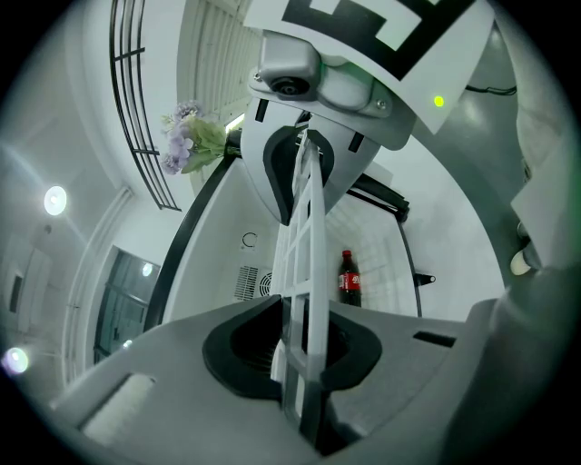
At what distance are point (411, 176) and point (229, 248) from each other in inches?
22.23

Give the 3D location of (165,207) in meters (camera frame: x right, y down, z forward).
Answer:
(-3.027, -0.558, 2.608)

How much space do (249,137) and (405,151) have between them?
0.528 meters

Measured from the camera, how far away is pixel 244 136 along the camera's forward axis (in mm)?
89

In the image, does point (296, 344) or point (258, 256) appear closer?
point (296, 344)

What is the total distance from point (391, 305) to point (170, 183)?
10.687 ft

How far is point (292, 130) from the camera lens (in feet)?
0.261

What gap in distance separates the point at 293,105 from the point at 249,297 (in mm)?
366

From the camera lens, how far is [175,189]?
2122 mm

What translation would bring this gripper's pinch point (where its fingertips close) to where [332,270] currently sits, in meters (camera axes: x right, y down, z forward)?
(0.127, 0.075, 0.312)

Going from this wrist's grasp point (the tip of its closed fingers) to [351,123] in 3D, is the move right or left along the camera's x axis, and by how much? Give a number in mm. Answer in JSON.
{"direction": "right", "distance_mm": 28}

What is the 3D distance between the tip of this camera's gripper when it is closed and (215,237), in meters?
0.174

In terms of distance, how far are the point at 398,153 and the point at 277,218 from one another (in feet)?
1.708

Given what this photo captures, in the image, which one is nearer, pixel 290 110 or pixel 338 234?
pixel 290 110

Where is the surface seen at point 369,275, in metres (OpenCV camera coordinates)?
(0.226, 0.131, 0.354)

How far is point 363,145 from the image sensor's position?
0.243 ft

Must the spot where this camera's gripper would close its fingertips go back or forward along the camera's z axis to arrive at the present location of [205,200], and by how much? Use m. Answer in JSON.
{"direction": "forward", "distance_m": 0.067}

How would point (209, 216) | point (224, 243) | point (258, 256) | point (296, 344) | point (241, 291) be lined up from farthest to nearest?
point (258, 256) > point (241, 291) > point (224, 243) > point (209, 216) > point (296, 344)

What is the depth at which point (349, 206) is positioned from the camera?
315mm

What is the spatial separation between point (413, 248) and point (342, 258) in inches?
8.61

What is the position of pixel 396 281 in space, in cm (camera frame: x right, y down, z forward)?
(25.0, 12.3, 26.7)

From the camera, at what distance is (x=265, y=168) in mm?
103

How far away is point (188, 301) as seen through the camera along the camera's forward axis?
14.0cm

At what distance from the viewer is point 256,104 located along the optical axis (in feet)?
0.236

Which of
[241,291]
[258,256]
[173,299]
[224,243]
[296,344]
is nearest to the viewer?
[296,344]

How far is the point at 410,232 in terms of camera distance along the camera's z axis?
0.299m

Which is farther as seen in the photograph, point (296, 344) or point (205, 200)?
point (205, 200)
